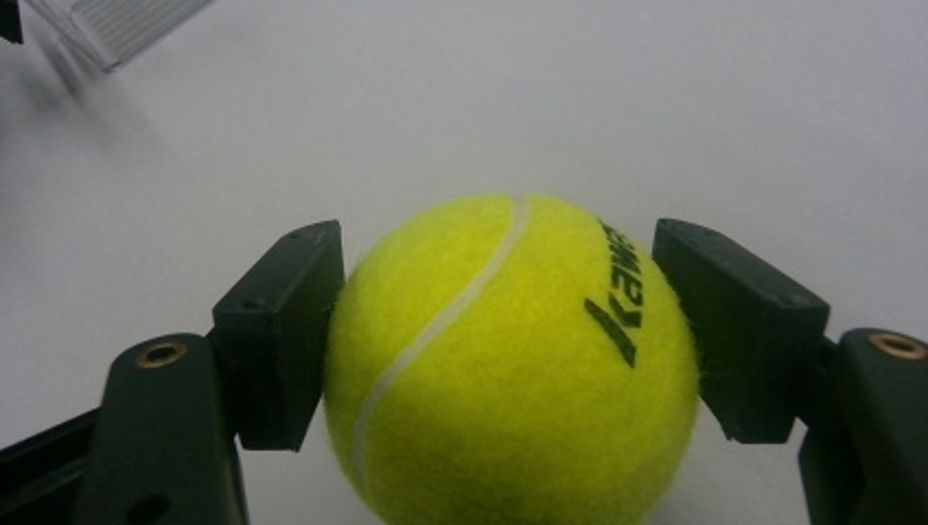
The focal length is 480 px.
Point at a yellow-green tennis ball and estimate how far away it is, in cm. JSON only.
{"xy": [511, 357], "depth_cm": 6.5}
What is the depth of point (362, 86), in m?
0.24
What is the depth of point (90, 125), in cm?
27.2
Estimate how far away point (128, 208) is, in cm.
23.4
